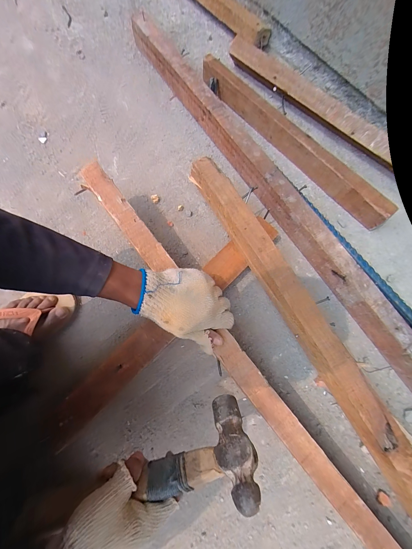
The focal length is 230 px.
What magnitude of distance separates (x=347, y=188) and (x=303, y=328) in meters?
0.30

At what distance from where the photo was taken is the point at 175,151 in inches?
20.74

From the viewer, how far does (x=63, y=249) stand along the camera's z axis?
0.831 feet

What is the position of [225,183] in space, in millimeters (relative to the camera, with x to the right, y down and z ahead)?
(34, -153, 394)

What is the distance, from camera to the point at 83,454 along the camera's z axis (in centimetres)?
37.0

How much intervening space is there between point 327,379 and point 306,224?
260 millimetres

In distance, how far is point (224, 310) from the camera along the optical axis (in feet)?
1.09

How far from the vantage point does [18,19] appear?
0.59 m

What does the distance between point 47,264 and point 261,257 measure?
0.915 ft

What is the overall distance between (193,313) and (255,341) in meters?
0.17

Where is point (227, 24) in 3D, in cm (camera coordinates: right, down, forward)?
(5.5, -62.7, 58.3)

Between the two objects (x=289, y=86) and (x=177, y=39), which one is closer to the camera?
(x=289, y=86)

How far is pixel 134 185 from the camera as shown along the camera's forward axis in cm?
50.4

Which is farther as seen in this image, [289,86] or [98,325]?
[289,86]

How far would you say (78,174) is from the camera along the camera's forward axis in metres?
0.51

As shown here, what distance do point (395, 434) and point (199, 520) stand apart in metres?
0.32

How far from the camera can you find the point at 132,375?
377 mm

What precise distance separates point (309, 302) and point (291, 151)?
13.61 inches

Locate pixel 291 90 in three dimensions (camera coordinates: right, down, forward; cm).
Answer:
(18.6, -40.2, 50.7)

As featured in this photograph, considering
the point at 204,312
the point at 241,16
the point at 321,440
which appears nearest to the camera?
the point at 204,312

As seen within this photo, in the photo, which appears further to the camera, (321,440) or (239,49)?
(239,49)

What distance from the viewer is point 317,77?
541mm

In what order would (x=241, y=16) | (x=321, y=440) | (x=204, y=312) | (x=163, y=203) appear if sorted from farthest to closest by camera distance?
(x=241, y=16) → (x=163, y=203) → (x=321, y=440) → (x=204, y=312)
